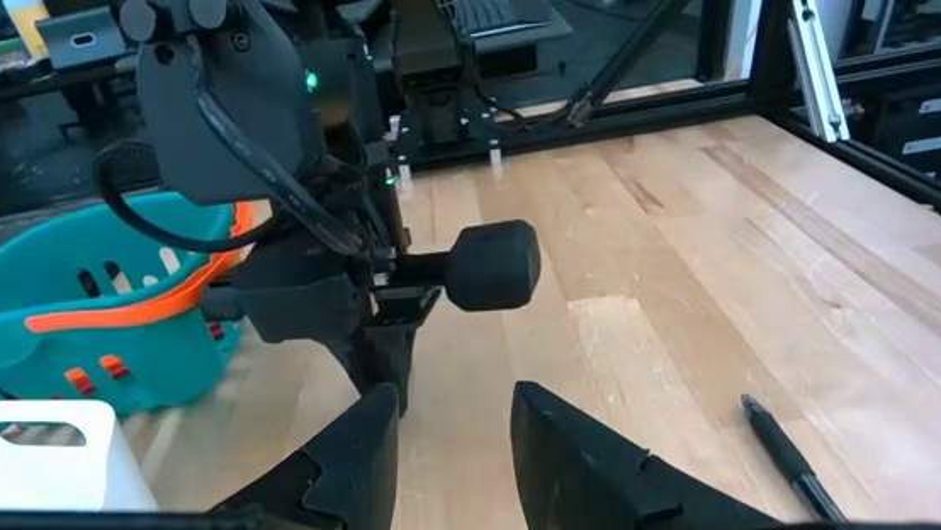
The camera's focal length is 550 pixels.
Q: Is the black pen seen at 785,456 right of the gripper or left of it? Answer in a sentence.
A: The black pen seen at 785,456 lies to the gripper's right.
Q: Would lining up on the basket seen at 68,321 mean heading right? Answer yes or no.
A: no
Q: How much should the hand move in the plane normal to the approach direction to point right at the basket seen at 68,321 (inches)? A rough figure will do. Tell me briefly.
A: Move 8 in to the left and 2 in down.
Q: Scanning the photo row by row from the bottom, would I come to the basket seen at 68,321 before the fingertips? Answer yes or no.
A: No.
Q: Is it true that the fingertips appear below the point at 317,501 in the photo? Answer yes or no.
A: No.
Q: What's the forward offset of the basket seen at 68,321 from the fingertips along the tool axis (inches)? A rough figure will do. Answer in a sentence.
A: To be level with the basket seen at 68,321, the gripper must still advance 7 in.
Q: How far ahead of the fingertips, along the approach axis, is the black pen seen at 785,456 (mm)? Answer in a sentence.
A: The approach-axis offset between the TCP and the black pen seen at 785,456 is 124 mm.
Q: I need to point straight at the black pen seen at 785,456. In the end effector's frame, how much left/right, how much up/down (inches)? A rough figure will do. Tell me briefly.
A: Shift 7 in to the right and 4 in down.
